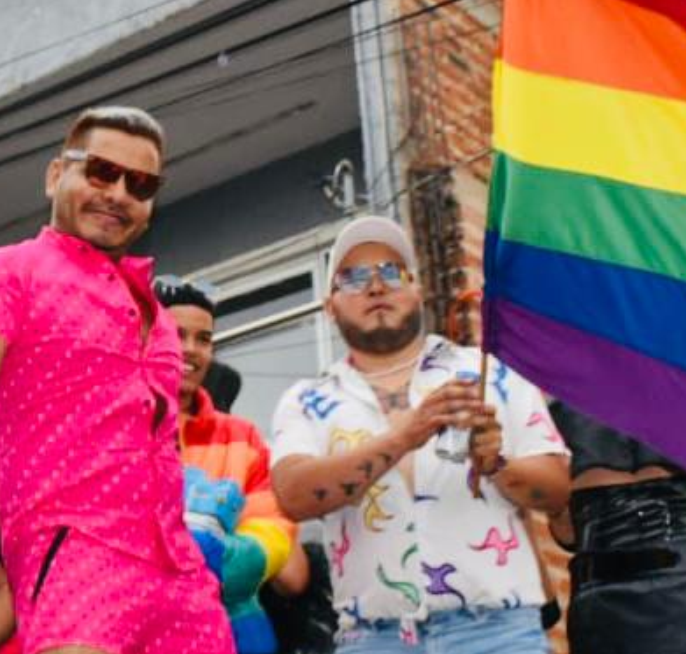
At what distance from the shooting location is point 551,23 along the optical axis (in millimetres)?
4138

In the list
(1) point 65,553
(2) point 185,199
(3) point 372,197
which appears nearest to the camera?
(1) point 65,553

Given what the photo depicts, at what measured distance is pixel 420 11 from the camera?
8048 mm

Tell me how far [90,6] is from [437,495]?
6.25 meters

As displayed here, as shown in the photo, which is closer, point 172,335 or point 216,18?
point 172,335

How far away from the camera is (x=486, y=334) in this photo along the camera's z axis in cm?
382

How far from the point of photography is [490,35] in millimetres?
8619

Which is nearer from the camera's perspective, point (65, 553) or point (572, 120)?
point (65, 553)

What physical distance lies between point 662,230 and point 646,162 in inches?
6.9

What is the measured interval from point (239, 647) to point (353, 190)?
436 centimetres

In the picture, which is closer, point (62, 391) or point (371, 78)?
point (62, 391)

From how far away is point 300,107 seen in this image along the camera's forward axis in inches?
383

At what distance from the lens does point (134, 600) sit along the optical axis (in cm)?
318

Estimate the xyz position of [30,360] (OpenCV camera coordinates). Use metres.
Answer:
(-0.61, 0.07, 3.35)

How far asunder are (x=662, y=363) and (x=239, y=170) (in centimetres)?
677

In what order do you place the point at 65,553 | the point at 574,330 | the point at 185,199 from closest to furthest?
the point at 65,553 < the point at 574,330 < the point at 185,199

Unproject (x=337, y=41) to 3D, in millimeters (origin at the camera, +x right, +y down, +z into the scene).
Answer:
(-27, -1483, 8782)

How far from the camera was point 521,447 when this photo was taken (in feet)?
13.2

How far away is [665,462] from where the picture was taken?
167 inches

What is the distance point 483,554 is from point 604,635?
0.46 meters

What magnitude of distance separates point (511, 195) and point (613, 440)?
779mm

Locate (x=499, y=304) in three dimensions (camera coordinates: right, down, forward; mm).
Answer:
(353, -52, 3840)

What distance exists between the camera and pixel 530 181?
395 centimetres
